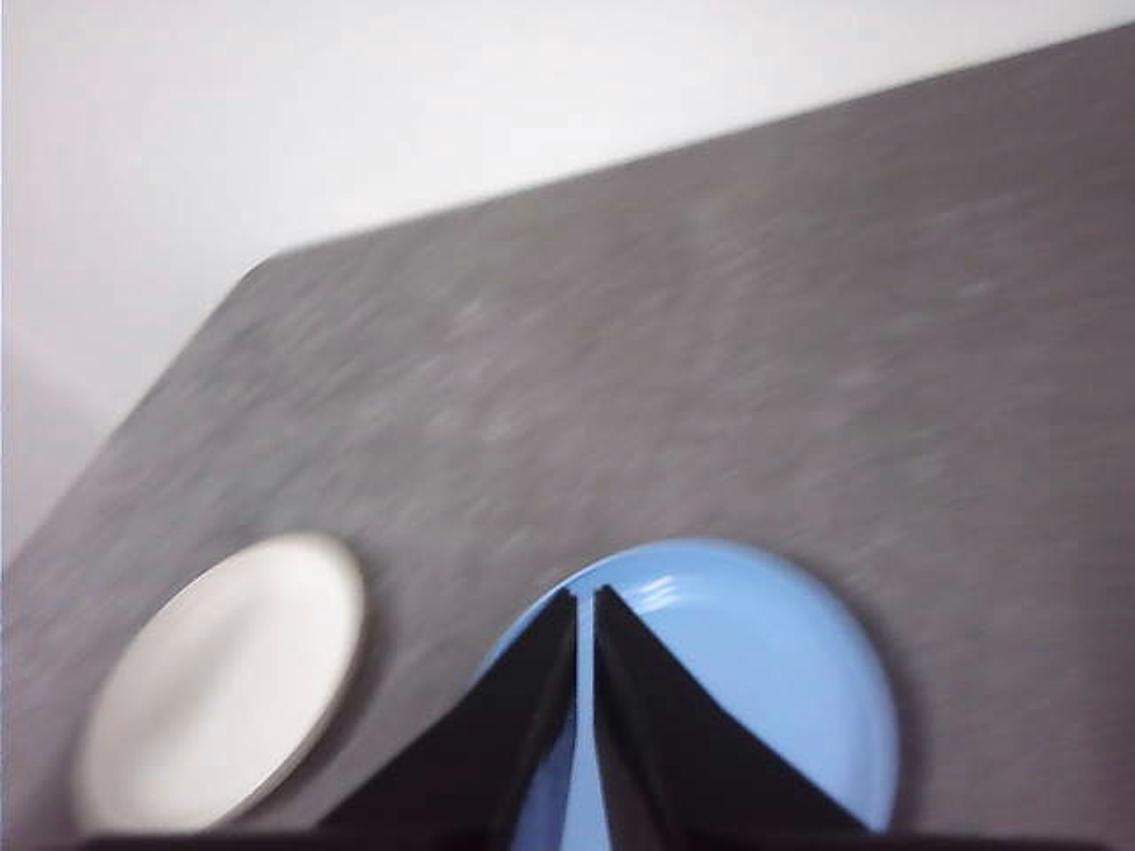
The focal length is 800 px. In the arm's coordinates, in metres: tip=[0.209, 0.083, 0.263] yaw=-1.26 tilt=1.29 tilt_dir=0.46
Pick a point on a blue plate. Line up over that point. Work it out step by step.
Blue plate: at (781, 674)
Where the gripper would land: below the picture
Offset right in the picture ≈ -0.019 m
Offset up in the picture ≈ 0.130 m
Picture right, in the arm's axes = (cos(yaw), sin(yaw)) = (cos(-1.26), sin(-1.26)) = (0.306, -0.952)
Picture up, in the arm's axes = (-sin(yaw), cos(yaw)) = (0.952, 0.306)
Move = offset right × picture right + offset up × picture up = -0.019 × (0.306, -0.952) + 0.130 × (0.952, 0.306) = (0.118, 0.058) m
Target = tip + move = (0.209, 0.083) + (0.118, 0.058) = (0.327, 0.141) m
Length of the move = √(0.118² + 0.058²) = 0.131 m
Lined up before moving (within 0.02 m)? 0.131 ≥ 0.02, so no
